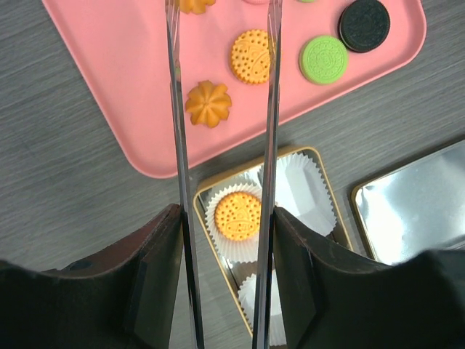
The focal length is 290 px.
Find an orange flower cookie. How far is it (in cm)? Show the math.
Location: (208, 104)
Edge pixels: (205, 125), (211, 82)
Apparent span = sqrt((211 - 205)**2 + (125 - 82)**2) = 43 px
True span ~ 4.0 cm
Distance from the camera = focal length * true span / apparent span = 290 * 4.0 / 43 = 27.0 cm
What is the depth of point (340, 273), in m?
0.06
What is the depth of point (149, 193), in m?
0.28
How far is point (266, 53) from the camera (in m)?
0.26
